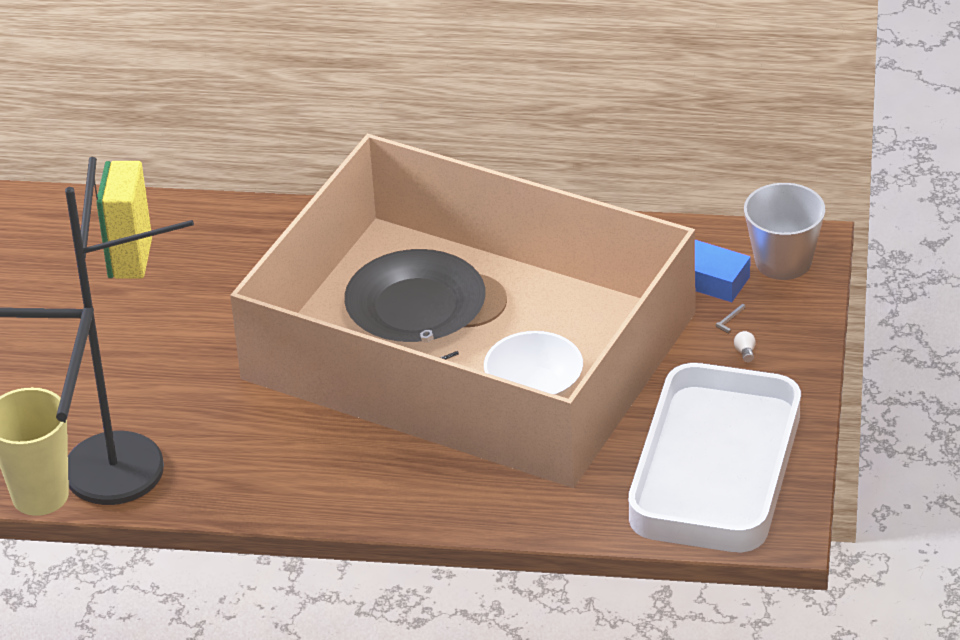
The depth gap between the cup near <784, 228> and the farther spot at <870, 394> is four feet.
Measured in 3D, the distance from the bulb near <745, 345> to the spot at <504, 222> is one foot.
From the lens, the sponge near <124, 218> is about eleven feet away.
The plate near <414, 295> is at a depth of twelve feet.
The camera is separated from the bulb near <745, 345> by twelve feet.
